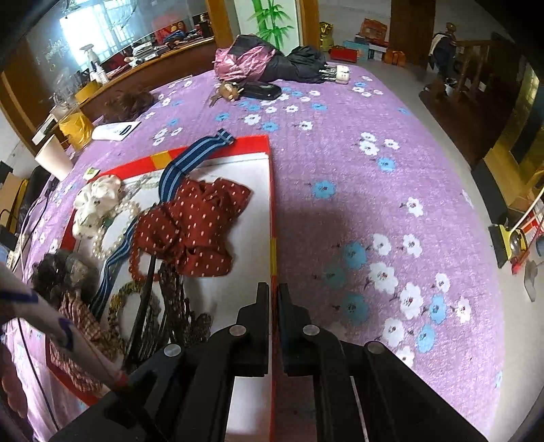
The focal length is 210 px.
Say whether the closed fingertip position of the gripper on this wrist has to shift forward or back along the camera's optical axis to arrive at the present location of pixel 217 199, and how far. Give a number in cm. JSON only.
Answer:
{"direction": "forward", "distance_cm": 2.2}

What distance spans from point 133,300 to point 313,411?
166mm

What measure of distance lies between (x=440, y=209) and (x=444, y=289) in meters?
0.083

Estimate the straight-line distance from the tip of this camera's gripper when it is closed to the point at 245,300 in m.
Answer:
0.024

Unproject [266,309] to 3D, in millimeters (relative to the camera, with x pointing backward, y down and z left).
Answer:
(-93, 35, 1)

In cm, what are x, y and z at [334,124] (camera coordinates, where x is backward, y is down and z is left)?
(-23.2, -14.2, -8.4)

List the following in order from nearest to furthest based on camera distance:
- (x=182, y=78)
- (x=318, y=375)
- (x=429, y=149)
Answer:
1. (x=318, y=375)
2. (x=429, y=149)
3. (x=182, y=78)

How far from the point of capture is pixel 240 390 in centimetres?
11.5

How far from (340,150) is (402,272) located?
0.143 meters

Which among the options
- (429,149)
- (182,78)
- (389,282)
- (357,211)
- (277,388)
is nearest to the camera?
(277,388)

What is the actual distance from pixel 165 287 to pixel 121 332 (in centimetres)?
7.1

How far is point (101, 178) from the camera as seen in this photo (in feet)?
0.655

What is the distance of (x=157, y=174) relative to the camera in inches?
8.50

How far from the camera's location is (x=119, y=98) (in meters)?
0.293

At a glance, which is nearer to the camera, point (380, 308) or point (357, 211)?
point (380, 308)

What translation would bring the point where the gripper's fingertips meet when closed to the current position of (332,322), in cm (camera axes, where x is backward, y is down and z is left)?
(-0.2, 2.5, -4.3)

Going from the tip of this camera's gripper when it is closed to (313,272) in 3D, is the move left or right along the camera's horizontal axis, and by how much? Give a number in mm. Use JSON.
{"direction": "right", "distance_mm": 32}

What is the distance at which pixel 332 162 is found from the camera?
0.655 feet

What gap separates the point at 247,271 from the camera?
153 millimetres

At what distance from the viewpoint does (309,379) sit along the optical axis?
0.114m

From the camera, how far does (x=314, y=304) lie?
0.139 metres

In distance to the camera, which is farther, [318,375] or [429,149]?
[429,149]

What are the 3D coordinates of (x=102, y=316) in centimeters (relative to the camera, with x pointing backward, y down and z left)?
(-14.2, 7.9, 15.9)

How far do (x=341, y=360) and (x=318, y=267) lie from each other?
0.314 ft

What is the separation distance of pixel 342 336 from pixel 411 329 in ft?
0.184

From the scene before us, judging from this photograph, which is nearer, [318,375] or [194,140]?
[318,375]

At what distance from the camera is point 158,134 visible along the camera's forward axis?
0.911 ft
